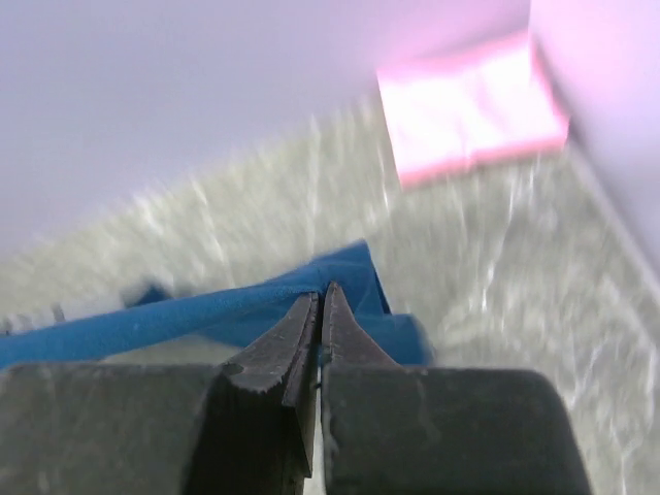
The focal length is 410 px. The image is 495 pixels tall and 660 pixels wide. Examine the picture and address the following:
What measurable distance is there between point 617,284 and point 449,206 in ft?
0.744

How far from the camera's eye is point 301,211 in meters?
0.655

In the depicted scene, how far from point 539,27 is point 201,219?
2.002ft

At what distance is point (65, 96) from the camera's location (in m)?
0.552

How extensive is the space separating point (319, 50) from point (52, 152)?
0.446 m

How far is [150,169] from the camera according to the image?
70.9cm

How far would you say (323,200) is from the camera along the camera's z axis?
651mm

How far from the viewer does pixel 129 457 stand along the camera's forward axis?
0.029 m

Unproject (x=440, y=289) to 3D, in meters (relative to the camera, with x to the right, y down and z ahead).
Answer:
(0.137, 0.058, 0.541)

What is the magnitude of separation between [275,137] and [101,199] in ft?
1.145

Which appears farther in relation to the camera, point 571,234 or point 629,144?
point 571,234

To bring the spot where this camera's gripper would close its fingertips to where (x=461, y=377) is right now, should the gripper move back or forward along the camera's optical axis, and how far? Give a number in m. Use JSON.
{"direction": "back", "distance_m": 0.116}

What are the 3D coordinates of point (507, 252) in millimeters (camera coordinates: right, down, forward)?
(223, 8, 532)

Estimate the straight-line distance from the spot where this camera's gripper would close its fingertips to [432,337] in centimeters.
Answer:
40.4

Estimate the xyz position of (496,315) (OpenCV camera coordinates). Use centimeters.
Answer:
(19.9, 8.7, 50.7)

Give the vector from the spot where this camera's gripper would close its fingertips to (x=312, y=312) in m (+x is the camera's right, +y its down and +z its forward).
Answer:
(-0.002, 0.000, -0.035)

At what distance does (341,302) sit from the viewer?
0.124m

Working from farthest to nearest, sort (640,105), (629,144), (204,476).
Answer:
1. (629,144)
2. (640,105)
3. (204,476)

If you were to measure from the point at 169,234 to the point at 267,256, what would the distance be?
210mm

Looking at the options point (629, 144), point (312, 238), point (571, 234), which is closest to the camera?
point (629, 144)

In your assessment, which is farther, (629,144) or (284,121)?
(284,121)

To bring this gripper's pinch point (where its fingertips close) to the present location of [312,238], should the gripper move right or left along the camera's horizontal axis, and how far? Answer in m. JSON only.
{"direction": "left", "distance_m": 0.034}

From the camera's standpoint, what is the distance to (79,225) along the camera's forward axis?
799 millimetres

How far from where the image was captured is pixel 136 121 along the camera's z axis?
612 millimetres

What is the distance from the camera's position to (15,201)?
2.314 ft

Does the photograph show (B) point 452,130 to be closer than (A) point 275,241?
Yes

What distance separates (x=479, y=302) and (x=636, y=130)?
0.261 metres
